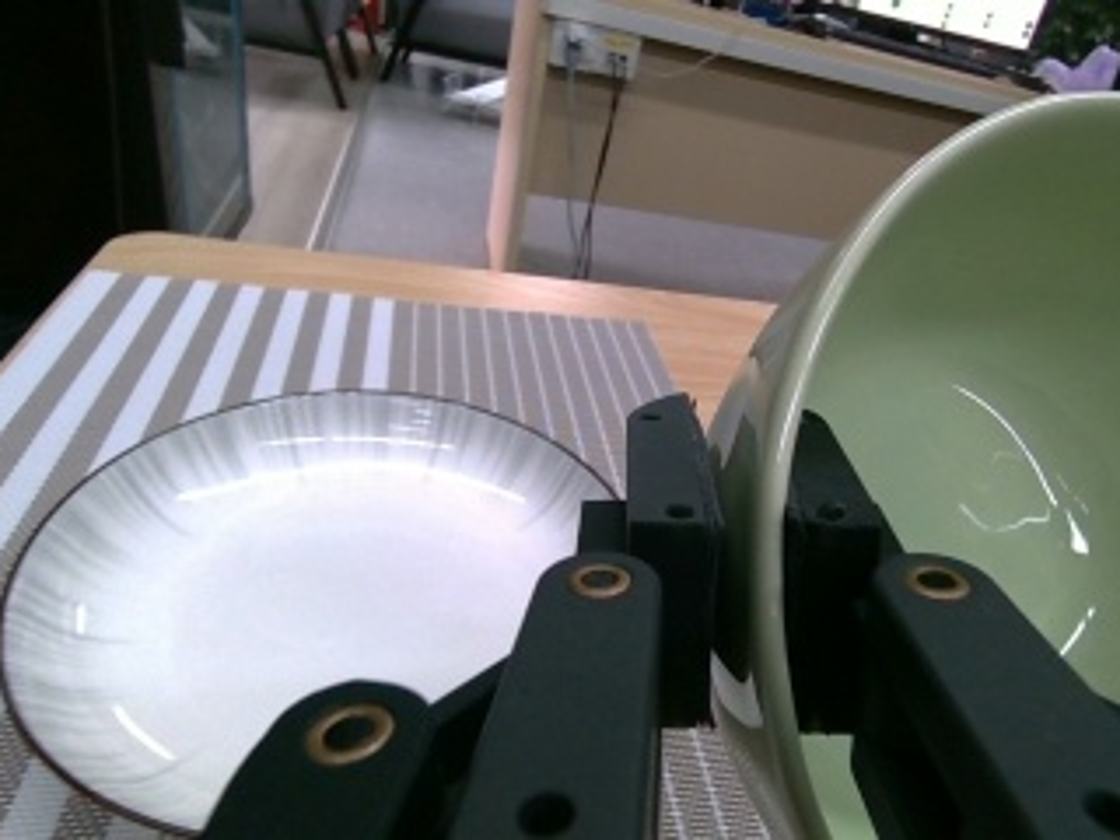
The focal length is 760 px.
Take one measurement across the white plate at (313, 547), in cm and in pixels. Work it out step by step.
Physical size ≈ 17.7 cm
Edges: (17, 721), (539, 434)
Apparent size = √((539 − 17)² + (721 − 434)²) = 596 px
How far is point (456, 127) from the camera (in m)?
3.081
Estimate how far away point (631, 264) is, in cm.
223.3
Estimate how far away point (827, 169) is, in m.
1.715
